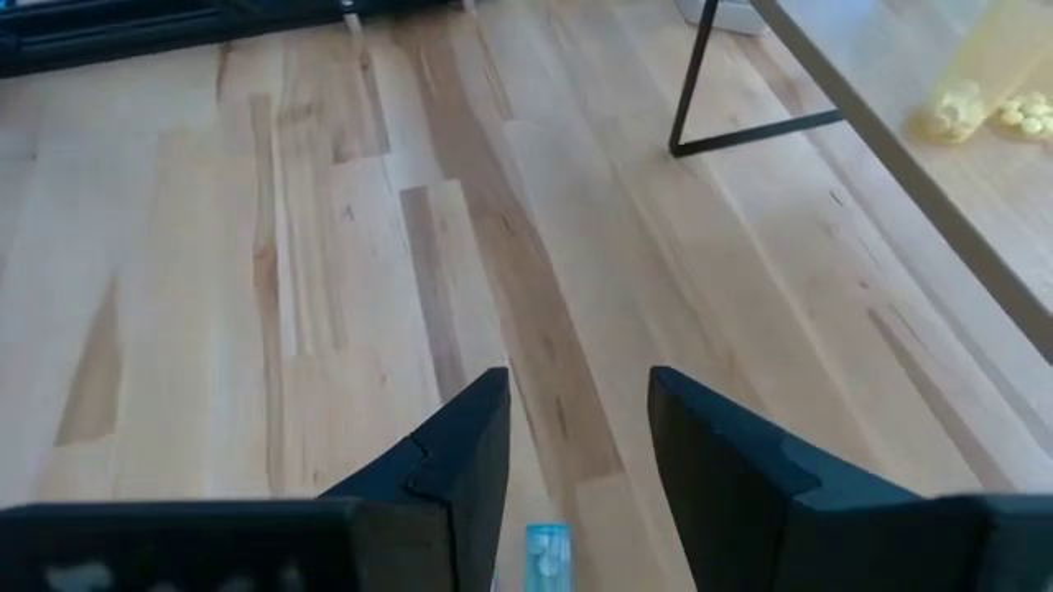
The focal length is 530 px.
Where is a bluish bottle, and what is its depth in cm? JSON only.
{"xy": [543, 553], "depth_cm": 25.3}
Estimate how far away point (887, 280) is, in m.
0.343
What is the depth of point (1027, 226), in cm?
18.2
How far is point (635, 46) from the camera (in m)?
0.463
